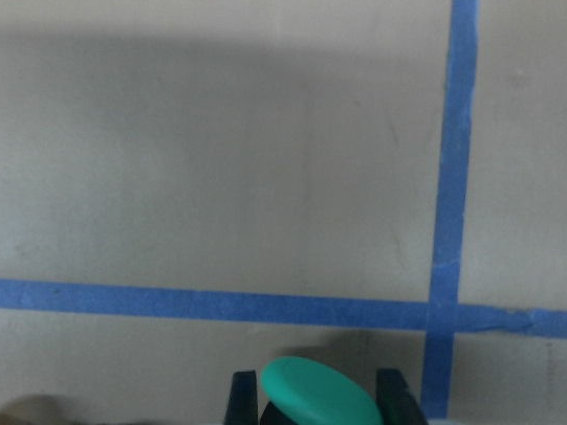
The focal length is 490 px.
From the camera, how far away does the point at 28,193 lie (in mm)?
164

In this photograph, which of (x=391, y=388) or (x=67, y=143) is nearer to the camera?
(x=391, y=388)

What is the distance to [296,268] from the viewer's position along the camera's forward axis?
0.550 feet

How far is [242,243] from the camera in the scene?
0.548 ft

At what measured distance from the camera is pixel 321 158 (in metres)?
0.168

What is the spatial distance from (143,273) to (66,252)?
27mm

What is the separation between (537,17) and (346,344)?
131mm

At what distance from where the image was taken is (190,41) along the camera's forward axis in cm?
16.6

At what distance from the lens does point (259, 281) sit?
0.167 metres

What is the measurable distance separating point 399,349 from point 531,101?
0.320 feet

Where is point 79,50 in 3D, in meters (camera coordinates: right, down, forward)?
(-0.069, -0.055, 0.165)

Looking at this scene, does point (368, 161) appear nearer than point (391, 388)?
No

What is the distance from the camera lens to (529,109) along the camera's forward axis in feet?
0.558

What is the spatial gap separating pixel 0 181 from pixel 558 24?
19.9 centimetres

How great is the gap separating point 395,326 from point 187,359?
0.073 metres

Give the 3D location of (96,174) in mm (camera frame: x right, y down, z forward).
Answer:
(-64, -13, 165)

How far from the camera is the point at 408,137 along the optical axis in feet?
0.554

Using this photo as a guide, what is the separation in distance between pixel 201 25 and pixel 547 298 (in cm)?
15.3

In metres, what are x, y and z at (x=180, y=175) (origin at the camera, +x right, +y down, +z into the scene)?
(-0.035, -0.013, 0.166)

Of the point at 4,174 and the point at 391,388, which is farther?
the point at 4,174

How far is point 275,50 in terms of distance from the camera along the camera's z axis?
0.548 feet
